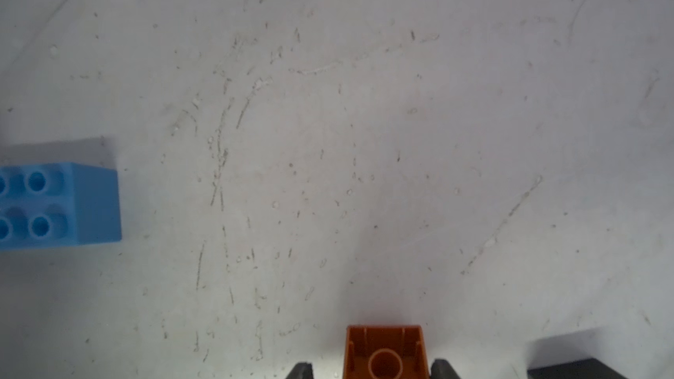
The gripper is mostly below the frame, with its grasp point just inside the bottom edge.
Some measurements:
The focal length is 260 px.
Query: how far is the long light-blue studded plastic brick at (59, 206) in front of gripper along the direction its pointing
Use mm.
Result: 33 millimeters
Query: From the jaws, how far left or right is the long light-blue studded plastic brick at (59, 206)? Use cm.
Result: left 12.4 centimeters
